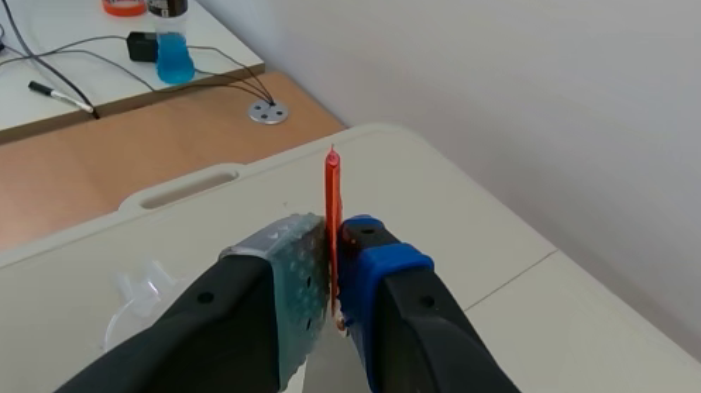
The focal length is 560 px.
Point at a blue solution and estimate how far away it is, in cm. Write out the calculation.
Position in the image: (175, 68)
Edges: (175, 33), (175, 83)
Span in pixels = 83 - 33 = 50 px
Actual span: about 9.2 cm
Depth = focal length * actual span / span in pixels = 560 * 9.2 / 50 = 103.0 cm
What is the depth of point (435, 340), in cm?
7.9
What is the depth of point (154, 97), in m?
1.015
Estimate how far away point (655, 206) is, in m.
0.633
